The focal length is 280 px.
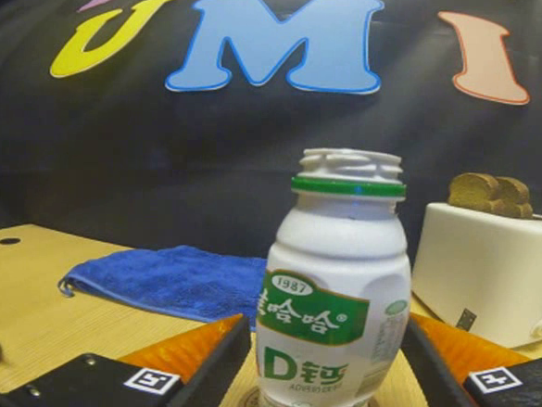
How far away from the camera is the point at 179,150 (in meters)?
0.43

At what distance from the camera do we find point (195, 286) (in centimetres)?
28.8

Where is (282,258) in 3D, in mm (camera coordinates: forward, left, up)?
(91, -3, -20)

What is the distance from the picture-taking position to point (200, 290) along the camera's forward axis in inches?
11.12

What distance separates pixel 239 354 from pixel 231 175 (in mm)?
333

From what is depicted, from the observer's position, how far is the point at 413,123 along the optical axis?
1.201 ft

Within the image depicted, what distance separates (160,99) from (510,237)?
53.1cm

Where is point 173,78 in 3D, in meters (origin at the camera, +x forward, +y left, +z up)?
(0.411, 0.174, 0.247)

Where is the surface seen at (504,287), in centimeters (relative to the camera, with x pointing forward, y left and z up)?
(17.6, -21.2, -8.3)

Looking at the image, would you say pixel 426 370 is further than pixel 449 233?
No

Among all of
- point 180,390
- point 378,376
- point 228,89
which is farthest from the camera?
point 228,89

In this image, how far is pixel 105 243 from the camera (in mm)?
473

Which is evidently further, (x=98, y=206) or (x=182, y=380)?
(x=98, y=206)

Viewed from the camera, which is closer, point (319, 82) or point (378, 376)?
point (378, 376)

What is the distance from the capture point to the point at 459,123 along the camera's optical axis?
1.150 feet

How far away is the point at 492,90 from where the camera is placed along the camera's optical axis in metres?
0.32

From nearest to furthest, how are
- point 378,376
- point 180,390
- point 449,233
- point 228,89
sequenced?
point 180,390, point 378,376, point 449,233, point 228,89

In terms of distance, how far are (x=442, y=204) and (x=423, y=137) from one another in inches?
4.68

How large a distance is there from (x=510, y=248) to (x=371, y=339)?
0.20 m

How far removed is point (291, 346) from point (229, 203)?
354mm

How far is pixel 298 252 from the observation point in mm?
88

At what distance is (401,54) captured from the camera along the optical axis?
34.9 centimetres

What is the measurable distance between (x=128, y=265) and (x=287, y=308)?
0.30m
